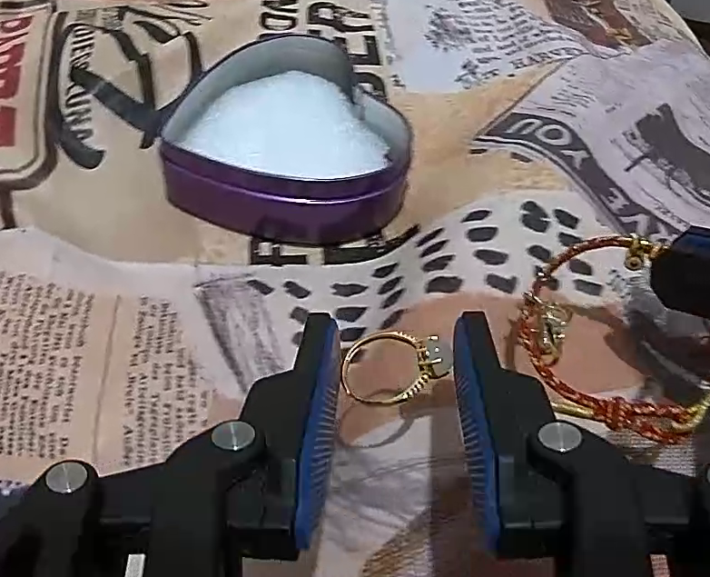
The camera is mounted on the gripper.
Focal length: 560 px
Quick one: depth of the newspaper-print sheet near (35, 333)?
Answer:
6.6 in or so.
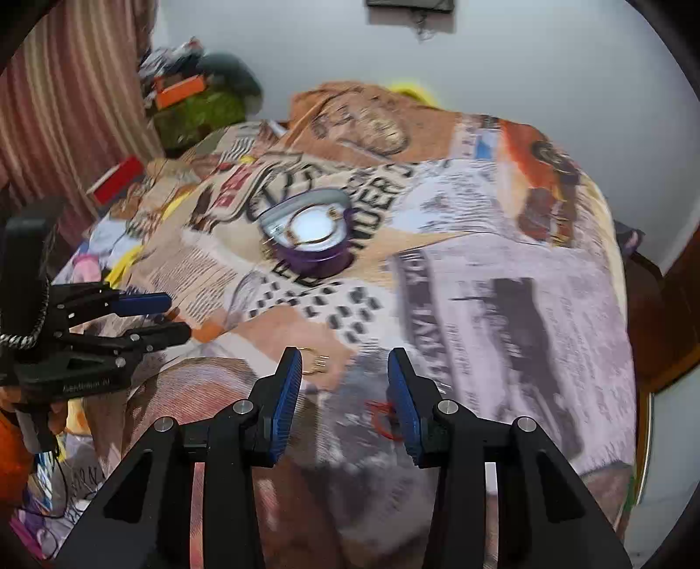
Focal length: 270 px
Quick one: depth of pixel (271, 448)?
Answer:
2.6 in or so.
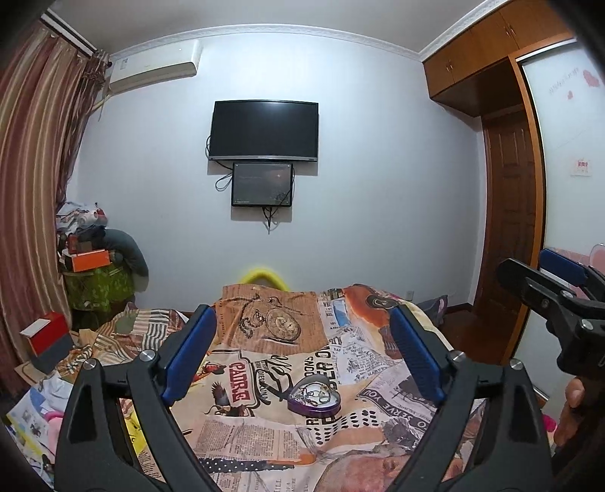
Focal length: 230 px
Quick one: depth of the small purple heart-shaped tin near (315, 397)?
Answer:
15.1 in or so.
